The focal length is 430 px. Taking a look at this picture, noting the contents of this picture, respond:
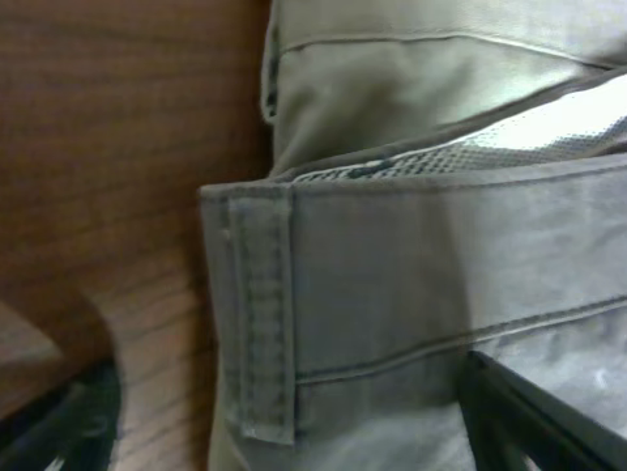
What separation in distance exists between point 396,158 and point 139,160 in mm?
62

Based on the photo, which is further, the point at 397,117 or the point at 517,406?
the point at 397,117

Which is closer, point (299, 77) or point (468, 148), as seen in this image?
point (299, 77)

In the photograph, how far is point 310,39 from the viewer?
97 millimetres

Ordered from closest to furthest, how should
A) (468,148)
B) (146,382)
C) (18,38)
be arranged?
(18,38) < (146,382) < (468,148)

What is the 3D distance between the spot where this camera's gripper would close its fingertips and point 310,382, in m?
0.006

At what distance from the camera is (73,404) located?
76mm

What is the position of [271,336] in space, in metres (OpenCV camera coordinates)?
(-0.009, 0.022, 0.093)

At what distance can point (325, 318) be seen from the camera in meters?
0.10

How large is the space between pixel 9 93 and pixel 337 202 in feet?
0.22

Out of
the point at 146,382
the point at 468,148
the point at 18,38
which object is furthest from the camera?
the point at 468,148

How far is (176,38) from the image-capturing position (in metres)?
0.09

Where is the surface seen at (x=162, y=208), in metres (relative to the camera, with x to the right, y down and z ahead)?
(-0.033, -0.006, 0.091)

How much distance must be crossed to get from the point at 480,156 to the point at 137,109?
89mm

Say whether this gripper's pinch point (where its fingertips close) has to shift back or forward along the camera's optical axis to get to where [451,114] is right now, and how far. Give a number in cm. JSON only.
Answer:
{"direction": "forward", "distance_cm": 2.0}

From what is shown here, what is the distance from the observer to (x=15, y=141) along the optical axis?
0.237 ft

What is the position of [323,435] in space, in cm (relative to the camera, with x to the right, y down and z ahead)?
(0.2, 4.7, 10.0)

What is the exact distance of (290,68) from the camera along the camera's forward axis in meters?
0.10

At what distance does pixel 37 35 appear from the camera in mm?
71

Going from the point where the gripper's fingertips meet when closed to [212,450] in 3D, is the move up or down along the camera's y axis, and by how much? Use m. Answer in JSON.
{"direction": "down", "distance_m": 0.022}

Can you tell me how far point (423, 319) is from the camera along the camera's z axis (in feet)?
0.36

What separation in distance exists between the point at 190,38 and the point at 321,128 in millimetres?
35

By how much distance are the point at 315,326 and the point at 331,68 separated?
59mm

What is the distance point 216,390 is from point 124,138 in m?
0.07

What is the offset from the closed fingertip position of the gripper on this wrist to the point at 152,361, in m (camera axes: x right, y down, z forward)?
(-0.031, -0.005, 0.001)

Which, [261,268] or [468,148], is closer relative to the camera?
[261,268]

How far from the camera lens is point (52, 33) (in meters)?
0.07
